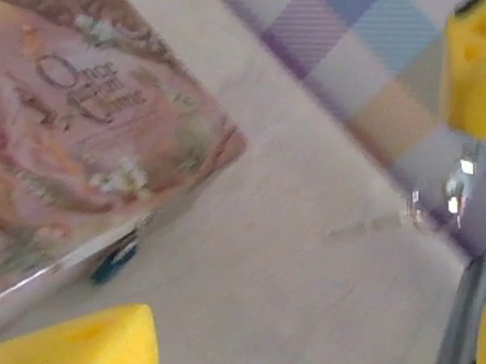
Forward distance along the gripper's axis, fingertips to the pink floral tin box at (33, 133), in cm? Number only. 21.8
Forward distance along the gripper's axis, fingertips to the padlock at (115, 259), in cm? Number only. 21.2
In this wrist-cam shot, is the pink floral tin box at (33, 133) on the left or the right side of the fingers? left
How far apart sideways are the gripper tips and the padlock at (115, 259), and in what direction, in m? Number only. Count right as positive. -0.124
